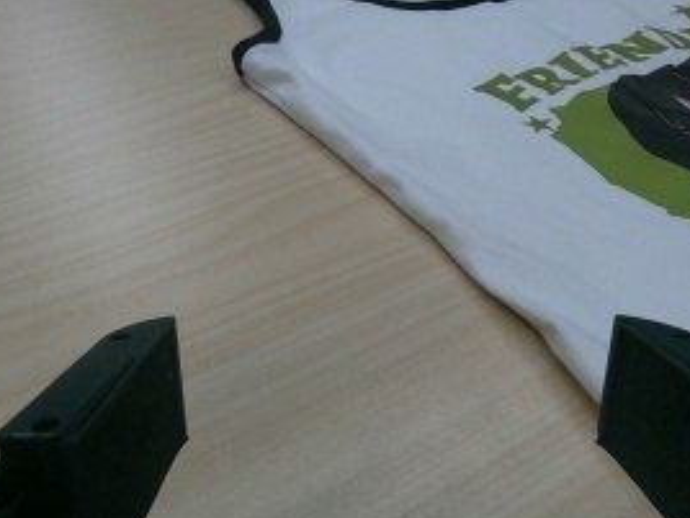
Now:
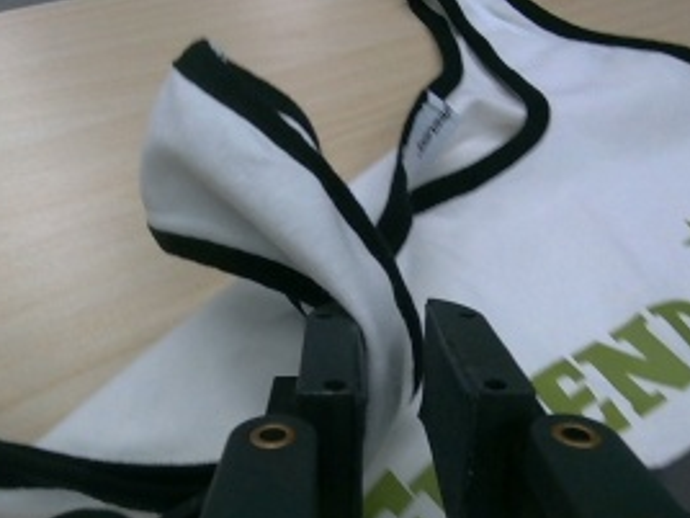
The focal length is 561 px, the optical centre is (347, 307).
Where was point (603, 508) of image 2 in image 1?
on the gripper
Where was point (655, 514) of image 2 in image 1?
on the gripper
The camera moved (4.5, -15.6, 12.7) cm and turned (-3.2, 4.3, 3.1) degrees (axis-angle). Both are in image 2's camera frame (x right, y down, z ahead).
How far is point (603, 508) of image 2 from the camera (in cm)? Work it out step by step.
In image 1: it moves with the camera, so can't triangulate
Depth ≈ 6.0 cm
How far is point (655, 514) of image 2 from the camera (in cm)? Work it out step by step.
In image 1: it moves with the camera, so can't triangulate
Depth ≈ 5.9 cm
